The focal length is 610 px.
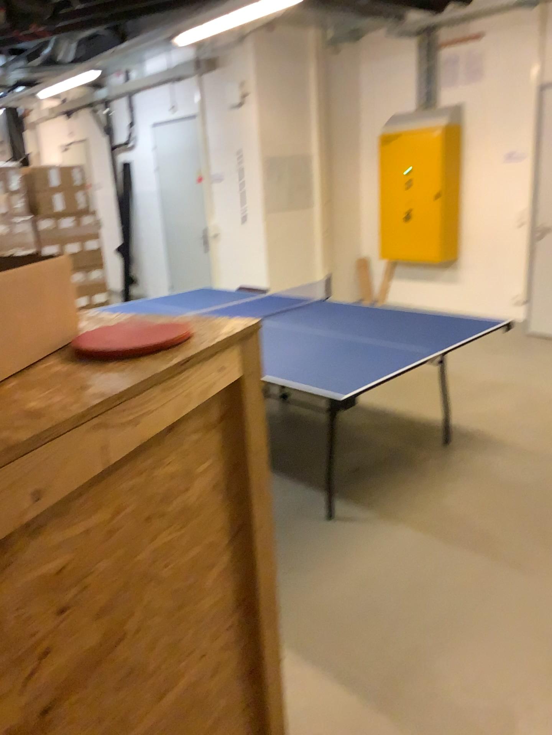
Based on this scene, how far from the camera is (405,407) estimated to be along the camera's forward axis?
419cm

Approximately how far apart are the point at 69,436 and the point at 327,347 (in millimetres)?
2493

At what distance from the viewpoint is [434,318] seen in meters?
3.54

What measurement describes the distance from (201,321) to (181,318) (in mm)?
39

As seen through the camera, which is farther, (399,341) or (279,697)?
(399,341)

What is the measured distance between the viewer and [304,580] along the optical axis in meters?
2.50

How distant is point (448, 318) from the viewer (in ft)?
11.5

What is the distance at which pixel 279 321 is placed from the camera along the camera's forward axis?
348cm

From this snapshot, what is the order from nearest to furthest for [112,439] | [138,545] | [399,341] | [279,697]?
[112,439], [138,545], [279,697], [399,341]

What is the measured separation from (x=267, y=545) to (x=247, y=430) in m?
0.24

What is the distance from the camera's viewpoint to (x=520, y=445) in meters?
3.50

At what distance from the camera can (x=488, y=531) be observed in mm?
2748

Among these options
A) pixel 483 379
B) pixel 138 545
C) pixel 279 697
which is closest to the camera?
pixel 138 545

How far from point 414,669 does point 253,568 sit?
1.33 meters

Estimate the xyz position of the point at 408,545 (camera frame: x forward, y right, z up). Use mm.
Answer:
(2699, 588, -821)

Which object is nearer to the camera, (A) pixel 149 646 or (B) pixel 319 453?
(A) pixel 149 646

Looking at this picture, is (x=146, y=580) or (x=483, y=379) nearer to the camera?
(x=146, y=580)

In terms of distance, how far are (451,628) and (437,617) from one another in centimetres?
7

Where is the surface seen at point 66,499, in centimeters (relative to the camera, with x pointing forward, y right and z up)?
(61, -21, -14)

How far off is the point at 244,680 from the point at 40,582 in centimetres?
55

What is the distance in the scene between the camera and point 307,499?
10.2ft

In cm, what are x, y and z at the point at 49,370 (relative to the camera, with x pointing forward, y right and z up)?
(75, -28, -1)

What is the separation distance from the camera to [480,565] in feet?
8.29
